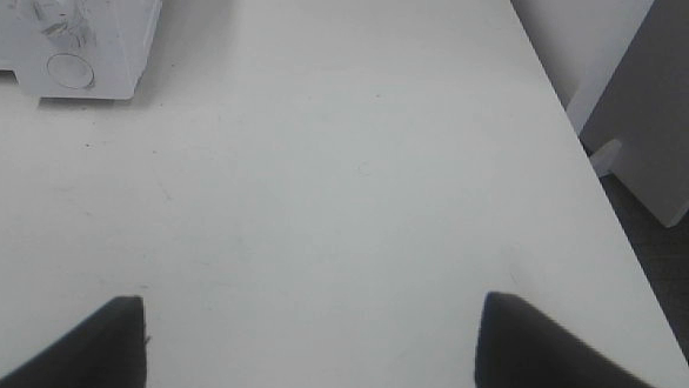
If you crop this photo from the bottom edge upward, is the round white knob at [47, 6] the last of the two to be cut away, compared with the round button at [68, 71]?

yes

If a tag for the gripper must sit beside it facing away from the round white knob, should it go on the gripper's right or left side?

right

